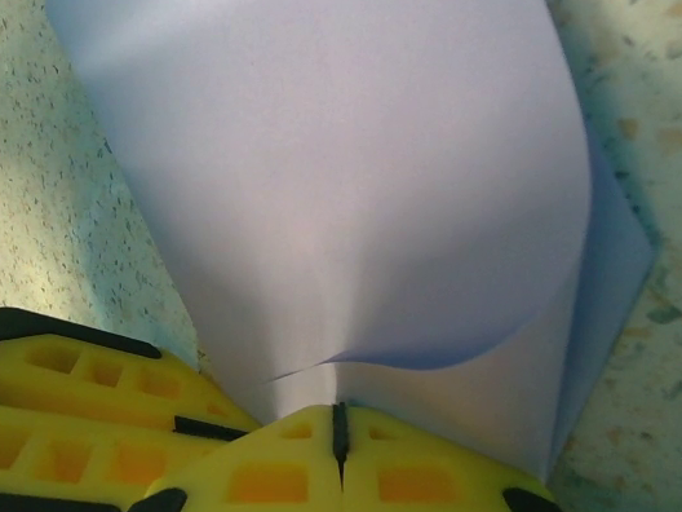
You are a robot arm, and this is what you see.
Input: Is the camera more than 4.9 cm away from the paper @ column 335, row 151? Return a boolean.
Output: True
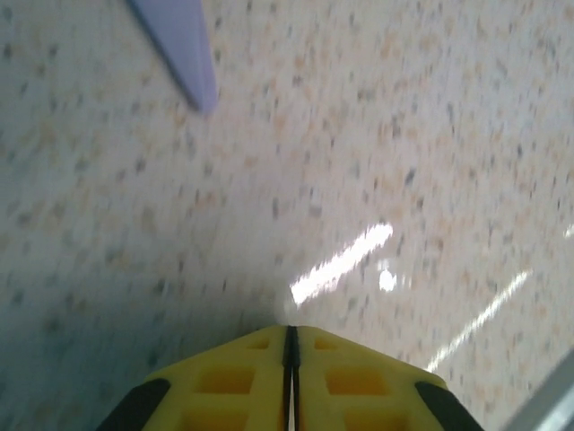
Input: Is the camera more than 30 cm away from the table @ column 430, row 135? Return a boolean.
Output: False
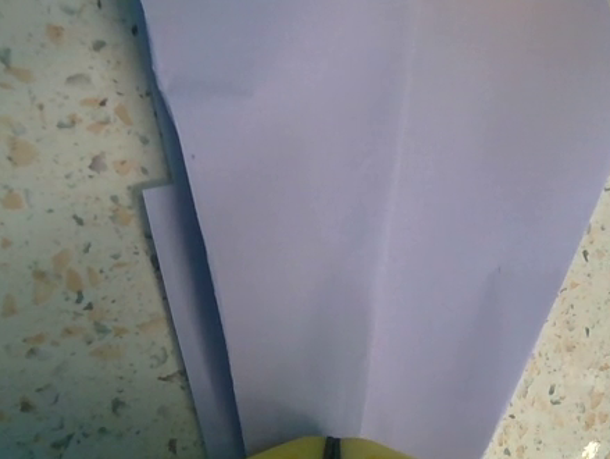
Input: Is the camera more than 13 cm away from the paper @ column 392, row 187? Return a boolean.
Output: False
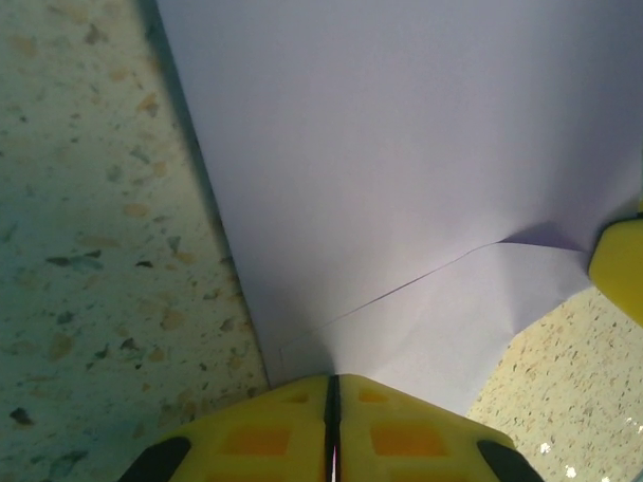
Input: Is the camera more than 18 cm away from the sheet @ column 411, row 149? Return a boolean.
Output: False
